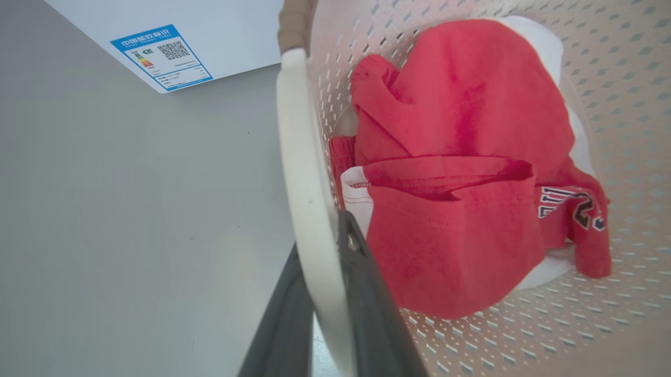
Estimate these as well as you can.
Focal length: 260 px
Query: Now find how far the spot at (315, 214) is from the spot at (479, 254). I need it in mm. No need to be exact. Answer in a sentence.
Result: The 3D distance between the spot at (479, 254) and the spot at (315, 214) comes to 131 millimetres.
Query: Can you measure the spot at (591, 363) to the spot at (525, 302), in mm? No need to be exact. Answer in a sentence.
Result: Going straight from the spot at (591, 363) to the spot at (525, 302) covers 52 millimetres.
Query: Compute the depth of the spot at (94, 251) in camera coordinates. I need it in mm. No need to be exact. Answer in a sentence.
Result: The distance from the camera to the spot at (94, 251) is 221 millimetres.
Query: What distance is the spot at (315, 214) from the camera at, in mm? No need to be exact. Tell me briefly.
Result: The camera depth at the spot at (315, 214) is 67 millimetres.
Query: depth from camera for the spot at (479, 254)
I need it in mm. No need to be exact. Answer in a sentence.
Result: The camera sees the spot at (479, 254) at a depth of 152 millimetres.
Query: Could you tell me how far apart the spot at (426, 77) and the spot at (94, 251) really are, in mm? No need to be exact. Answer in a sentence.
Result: In the real scene, the spot at (426, 77) and the spot at (94, 251) are separated by 305 millimetres, point to point.
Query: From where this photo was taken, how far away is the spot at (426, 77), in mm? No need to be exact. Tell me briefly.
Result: The spot at (426, 77) is at a depth of 157 millimetres.
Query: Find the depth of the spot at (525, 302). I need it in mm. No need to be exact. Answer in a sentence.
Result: The distance between the camera and the spot at (525, 302) comes out to 170 millimetres.
